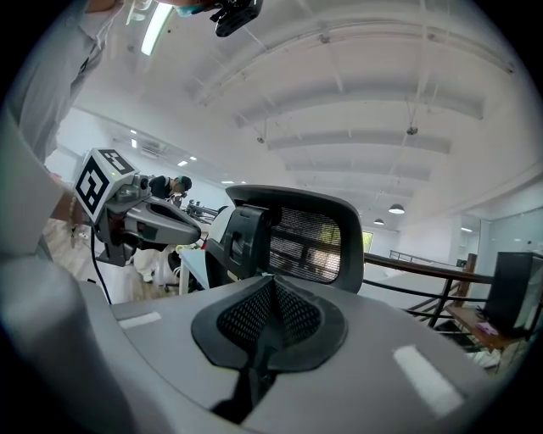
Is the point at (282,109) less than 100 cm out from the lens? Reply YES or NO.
NO

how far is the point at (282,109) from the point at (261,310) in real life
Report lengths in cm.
347.5 cm

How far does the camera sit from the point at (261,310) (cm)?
8.9 cm

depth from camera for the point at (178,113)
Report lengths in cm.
202.4 cm

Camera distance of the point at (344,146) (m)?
3.111 m

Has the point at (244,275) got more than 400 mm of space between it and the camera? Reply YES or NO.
NO

